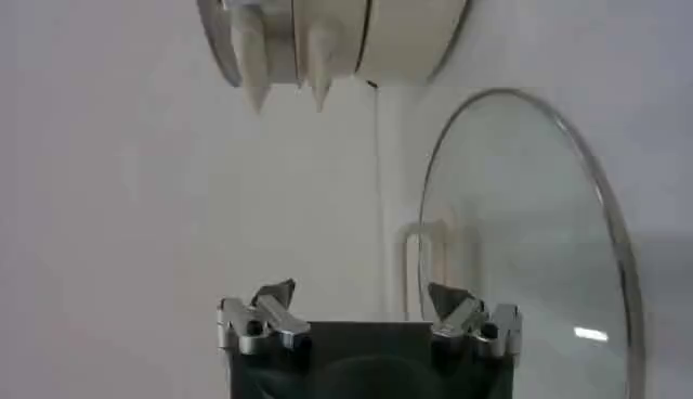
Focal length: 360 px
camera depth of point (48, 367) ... 58.9 centimetres.
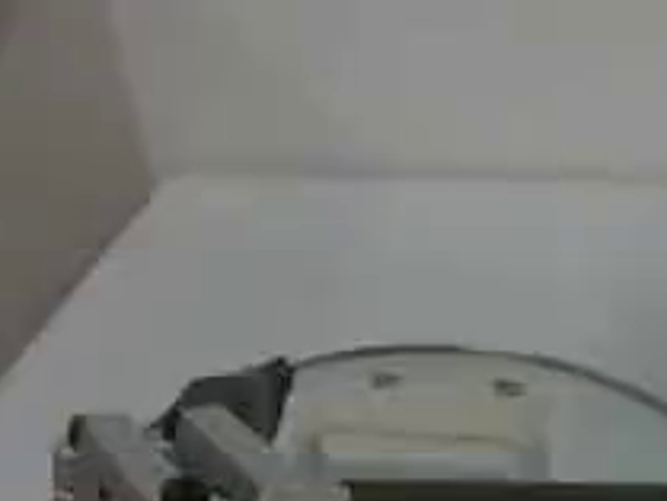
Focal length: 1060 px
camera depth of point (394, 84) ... 70.7 centimetres.
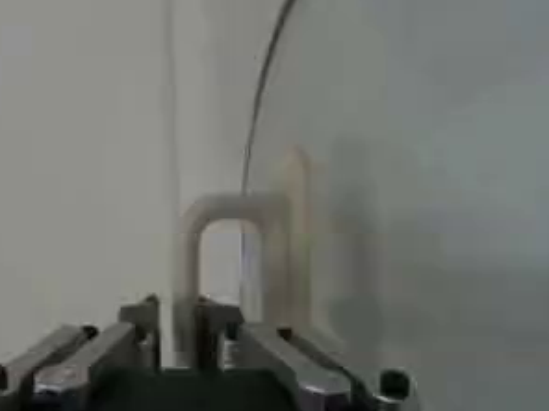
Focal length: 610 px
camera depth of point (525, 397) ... 16.5 centimetres.
